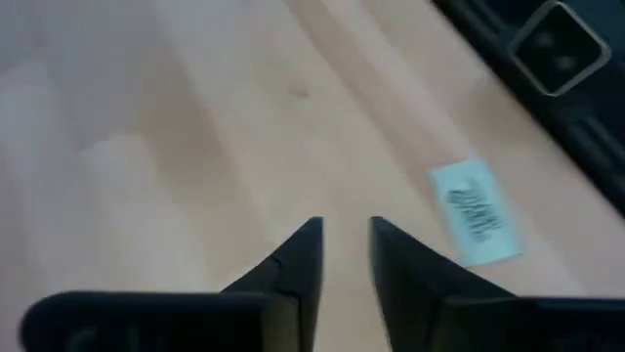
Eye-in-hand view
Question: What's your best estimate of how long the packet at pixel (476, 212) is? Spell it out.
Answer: Sixty-three millimetres.

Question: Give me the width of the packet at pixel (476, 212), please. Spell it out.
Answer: Thirty-eight millimetres.

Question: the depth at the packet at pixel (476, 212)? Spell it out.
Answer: One hundred ninety-three millimetres.

